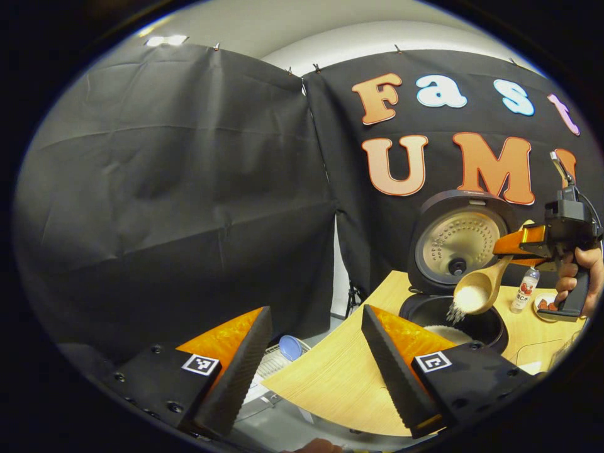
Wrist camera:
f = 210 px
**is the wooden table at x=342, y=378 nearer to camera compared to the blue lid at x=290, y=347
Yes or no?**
yes

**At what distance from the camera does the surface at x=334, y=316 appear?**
Maybe 58.1 inches.

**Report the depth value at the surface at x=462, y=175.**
Roughly 23.8 inches from the viewpoint.

